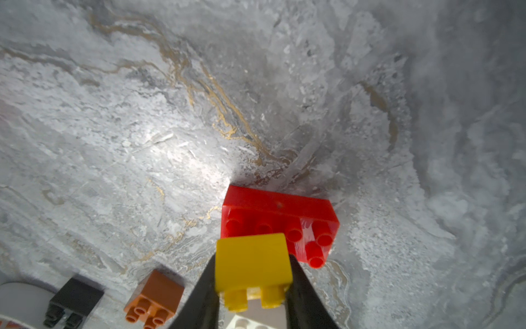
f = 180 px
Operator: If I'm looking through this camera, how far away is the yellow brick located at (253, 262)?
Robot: approximately 73 mm
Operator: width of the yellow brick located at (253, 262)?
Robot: approximately 30 mm
